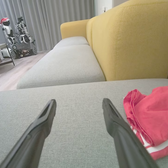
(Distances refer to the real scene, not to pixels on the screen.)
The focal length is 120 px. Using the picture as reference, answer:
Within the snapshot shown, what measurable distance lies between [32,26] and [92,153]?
13.470ft

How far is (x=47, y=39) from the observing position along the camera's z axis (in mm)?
3678

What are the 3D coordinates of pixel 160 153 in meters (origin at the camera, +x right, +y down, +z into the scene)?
(0.138, 0.126, 0.199)

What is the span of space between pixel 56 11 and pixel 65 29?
1001 millimetres

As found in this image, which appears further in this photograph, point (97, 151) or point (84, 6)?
point (84, 6)

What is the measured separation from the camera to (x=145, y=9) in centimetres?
49.9

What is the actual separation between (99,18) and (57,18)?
3008mm

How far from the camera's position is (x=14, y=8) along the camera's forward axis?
10.835 ft

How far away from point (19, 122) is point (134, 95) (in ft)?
1.04

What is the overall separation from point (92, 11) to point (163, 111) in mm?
3810

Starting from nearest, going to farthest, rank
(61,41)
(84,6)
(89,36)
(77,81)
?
(77,81)
(89,36)
(61,41)
(84,6)

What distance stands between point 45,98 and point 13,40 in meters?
3.75

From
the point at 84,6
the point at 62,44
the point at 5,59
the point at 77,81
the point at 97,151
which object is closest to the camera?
the point at 97,151

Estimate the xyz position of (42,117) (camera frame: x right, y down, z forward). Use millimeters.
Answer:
(-31, 25, 82)

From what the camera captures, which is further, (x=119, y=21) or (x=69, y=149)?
(x=119, y=21)

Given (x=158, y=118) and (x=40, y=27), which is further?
(x=40, y=27)

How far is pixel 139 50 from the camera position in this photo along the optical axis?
21.71 inches

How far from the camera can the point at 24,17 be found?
3.41m

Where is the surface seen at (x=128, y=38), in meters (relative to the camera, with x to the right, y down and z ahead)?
(0.196, -0.202, 0.532)

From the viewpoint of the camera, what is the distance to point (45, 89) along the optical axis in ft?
1.59

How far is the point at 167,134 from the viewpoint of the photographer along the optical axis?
0.698 ft

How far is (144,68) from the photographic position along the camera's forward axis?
0.59 meters

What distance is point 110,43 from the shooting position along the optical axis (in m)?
0.60
